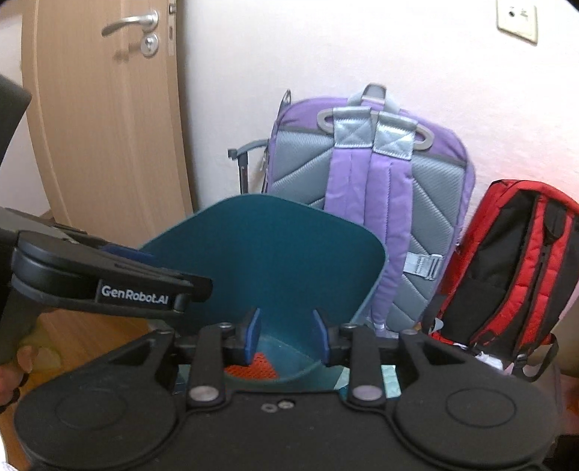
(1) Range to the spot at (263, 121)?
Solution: around 57.6 cm
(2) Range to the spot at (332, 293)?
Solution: around 37.4 cm
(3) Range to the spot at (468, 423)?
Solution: around 3.7 cm
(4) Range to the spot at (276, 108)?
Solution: around 54.5 cm
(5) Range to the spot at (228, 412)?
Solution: around 4.9 cm
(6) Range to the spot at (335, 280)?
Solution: around 36.2 cm
